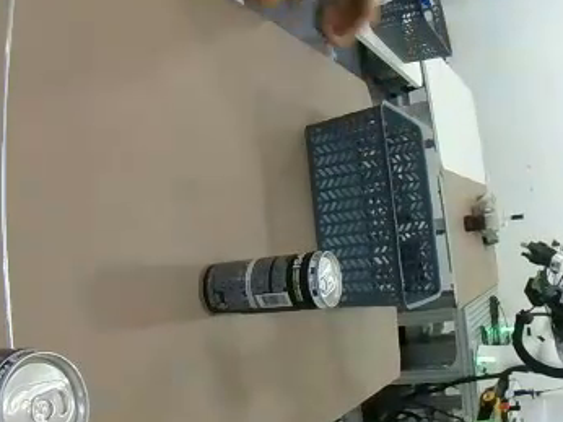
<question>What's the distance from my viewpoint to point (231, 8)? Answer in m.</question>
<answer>0.76</answer>
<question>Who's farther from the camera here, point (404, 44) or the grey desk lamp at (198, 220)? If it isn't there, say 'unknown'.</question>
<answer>unknown</answer>
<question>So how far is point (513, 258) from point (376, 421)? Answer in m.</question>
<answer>1.95</answer>
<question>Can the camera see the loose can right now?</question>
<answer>Yes.</answer>
